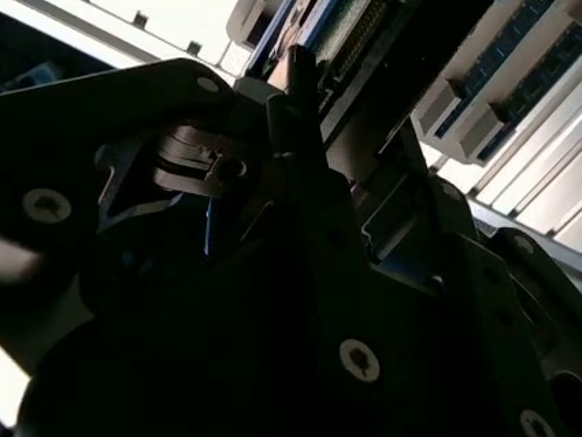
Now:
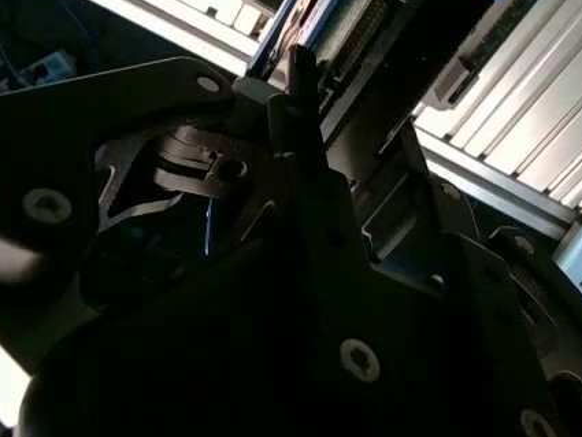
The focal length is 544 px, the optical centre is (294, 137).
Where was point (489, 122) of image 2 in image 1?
[523, 176]
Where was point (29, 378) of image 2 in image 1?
on the gripper
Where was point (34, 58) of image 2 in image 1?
[20, 70]
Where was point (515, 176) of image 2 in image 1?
[551, 235]
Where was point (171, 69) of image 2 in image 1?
on the gripper
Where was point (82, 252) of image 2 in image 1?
on the gripper
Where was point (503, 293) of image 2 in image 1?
on the gripper
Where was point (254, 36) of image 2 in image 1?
hidden
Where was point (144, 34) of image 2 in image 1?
hidden
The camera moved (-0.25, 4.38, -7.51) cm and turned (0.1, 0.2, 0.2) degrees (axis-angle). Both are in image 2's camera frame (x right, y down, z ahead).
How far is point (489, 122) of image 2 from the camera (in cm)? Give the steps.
Same point in image 1: (523, 176)
Lens distortion: small
Corrected for the turn = (523, 176) rotated by (-0.1, -0.2, -0.2) degrees = (521, 176)
Parallax in y = 176 - 122 = 54 px
Pixels from centre = 176 - 137 = 39 px
Depth = (focal length × move down - pixels from centre × move ahead) / parallax = (544 × 4.38 - 39 × (-7.51)) / 54 = (2382.72 - (-292.89)) / 54 = 2675.61 / 54 = 49.5 cm
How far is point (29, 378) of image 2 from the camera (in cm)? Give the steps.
Same point in image 1: it moves with the camera, so can't triangulate
Depth by eye ≈ 6.2 cm
